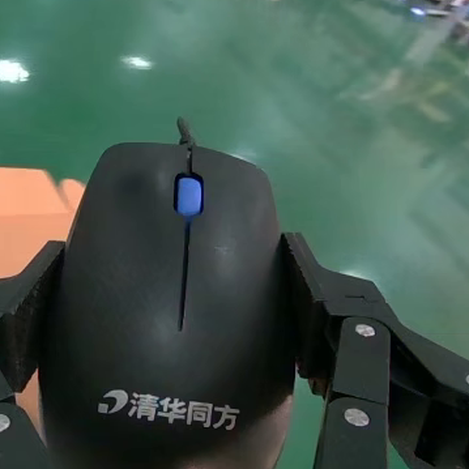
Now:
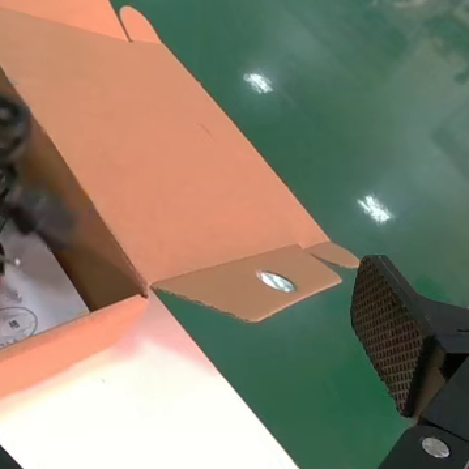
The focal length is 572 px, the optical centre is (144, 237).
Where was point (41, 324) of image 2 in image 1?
out of view
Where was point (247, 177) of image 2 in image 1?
hidden
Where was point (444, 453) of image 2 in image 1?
on the gripper
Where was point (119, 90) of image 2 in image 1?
hidden
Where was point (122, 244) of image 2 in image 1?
hidden
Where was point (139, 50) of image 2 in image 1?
hidden
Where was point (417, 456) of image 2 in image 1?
on the gripper
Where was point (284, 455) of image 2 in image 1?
out of view
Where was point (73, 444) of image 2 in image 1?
out of view
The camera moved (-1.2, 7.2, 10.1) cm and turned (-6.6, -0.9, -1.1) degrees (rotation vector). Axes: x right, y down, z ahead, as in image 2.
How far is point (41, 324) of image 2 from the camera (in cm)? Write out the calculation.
Same point in image 1: out of view, so can't triangulate
Depth by eye ≈ 30.2 cm
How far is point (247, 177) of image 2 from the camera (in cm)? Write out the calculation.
Same point in image 1: hidden, so can't triangulate
Depth by eye ≈ 43.5 cm
